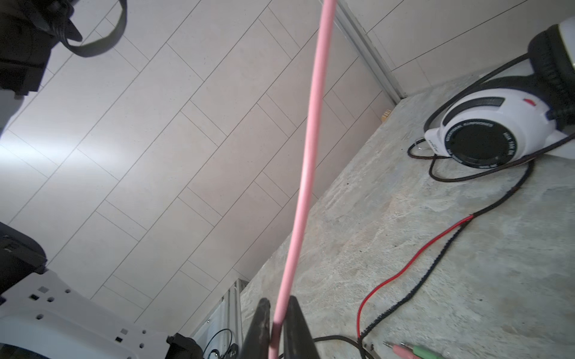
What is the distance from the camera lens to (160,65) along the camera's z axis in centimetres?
51.1

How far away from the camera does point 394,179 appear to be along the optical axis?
39.1 centimetres

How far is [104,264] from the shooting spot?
1.847ft

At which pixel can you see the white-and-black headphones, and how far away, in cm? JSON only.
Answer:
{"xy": [498, 130], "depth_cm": 21.5}

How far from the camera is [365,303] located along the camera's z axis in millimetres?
279

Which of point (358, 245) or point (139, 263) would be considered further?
point (139, 263)

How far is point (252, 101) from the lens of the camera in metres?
0.57

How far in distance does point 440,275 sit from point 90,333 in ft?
1.37

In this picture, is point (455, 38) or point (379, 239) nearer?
point (379, 239)

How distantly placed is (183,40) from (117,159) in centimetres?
33.1

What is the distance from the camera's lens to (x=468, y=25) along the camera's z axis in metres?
0.40

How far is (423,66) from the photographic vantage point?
1.687 feet

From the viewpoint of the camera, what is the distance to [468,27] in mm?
397

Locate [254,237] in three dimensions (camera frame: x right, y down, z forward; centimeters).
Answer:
(-7.0, 13.0, 63.0)

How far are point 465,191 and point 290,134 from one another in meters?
0.42

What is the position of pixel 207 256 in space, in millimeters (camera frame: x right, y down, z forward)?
(-210, 179, 613)

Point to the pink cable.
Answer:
(308, 156)

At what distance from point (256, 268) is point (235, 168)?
0.992 ft

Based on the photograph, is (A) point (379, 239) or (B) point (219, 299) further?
(B) point (219, 299)
